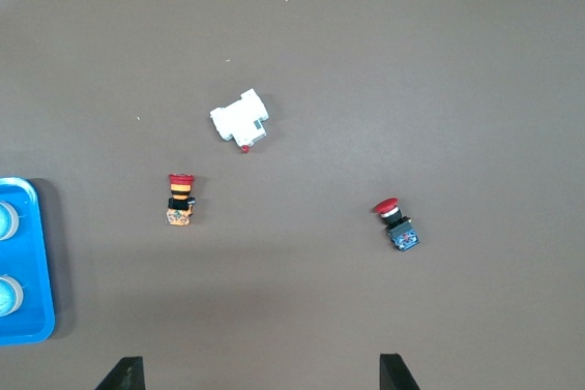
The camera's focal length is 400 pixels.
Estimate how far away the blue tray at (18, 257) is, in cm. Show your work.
Actual size: about 26.5 cm
Edges: (4, 178), (4, 345)
Apparent size = 345 - 178 = 167 px
Distance = focal length * actual size / apparent size = 400 * 26.5 / 167 = 63.5 cm
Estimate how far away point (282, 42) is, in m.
0.615
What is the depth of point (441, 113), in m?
0.618
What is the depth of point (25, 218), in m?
0.643
